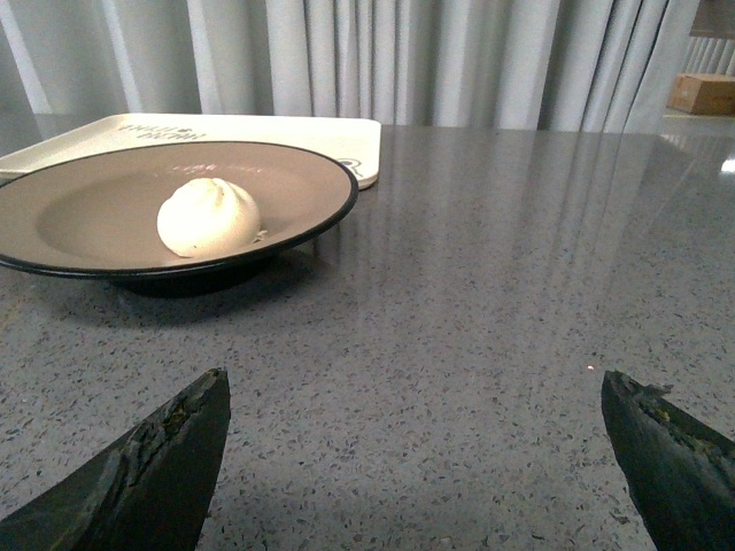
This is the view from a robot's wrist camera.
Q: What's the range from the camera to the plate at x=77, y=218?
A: 29.3 centimetres
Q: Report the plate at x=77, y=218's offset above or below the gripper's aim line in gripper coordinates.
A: 4.2 centimetres down
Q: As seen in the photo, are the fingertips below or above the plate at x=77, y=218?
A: below
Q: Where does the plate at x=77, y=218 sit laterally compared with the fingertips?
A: 19.6 centimetres left
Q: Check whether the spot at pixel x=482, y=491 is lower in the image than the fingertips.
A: yes
